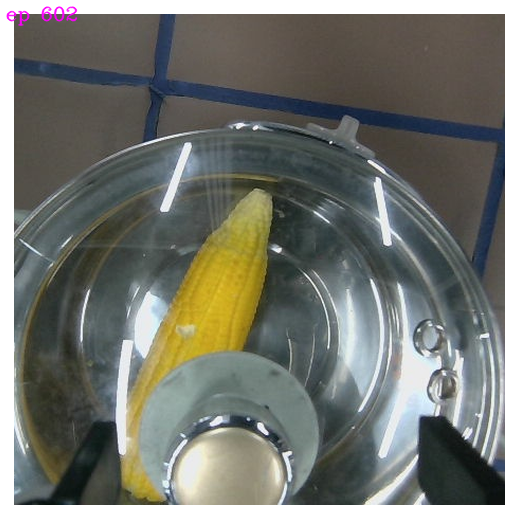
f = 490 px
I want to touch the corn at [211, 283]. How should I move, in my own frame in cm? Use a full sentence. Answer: The displacement from the fingertips to the corn at [211, 283] in the end-effector frame is 2.2 cm left, 3.2 cm up and 10.2 cm forward.
